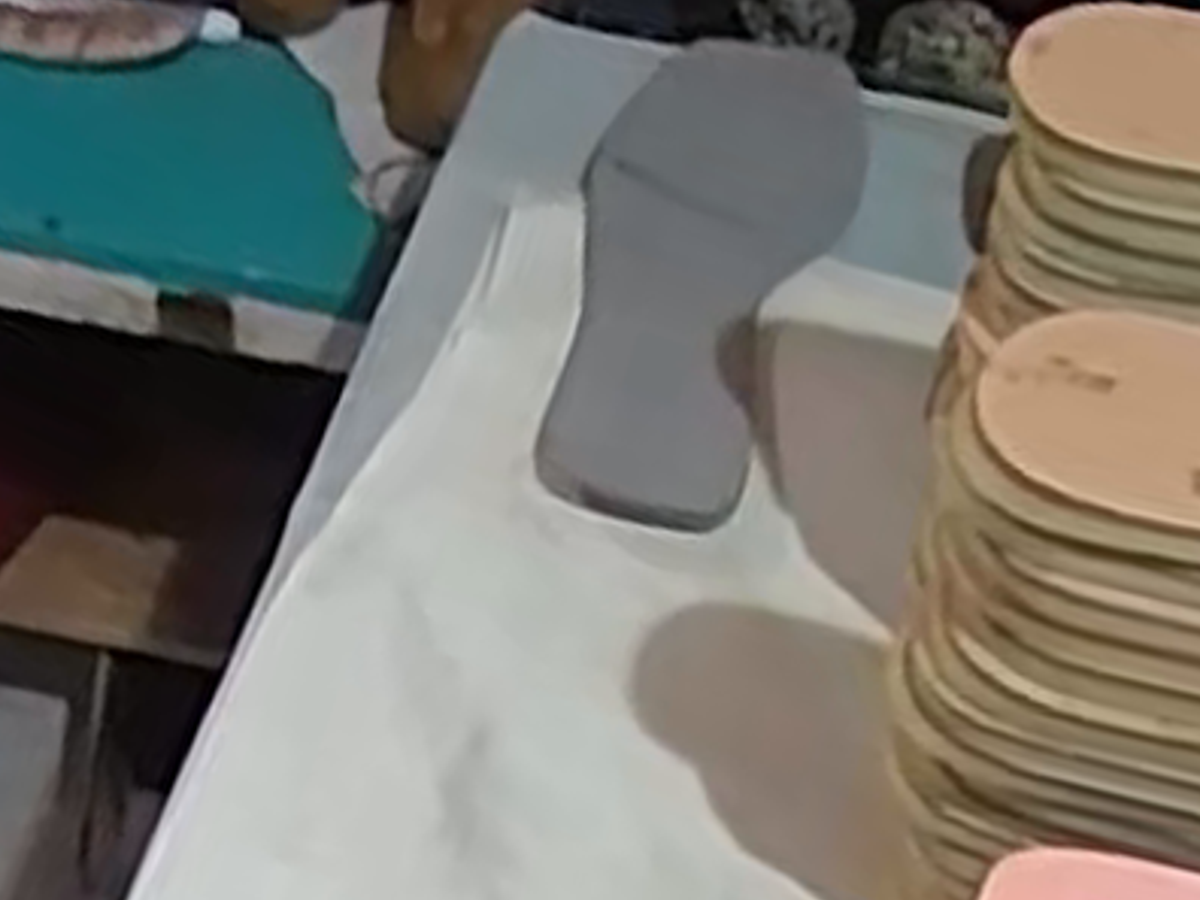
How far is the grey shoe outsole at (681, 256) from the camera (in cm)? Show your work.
Opposite edges: (780, 49), (594, 513)
Real span ≈ 16.1 cm
Span in the image = √((780 − 594)² + (513 − 49)²) = 500 px
Focal length ≈ 2380 px
Distance from the camera = focal length × real span / span in the image = 2380 × 16.1 / 500 = 76.6 cm
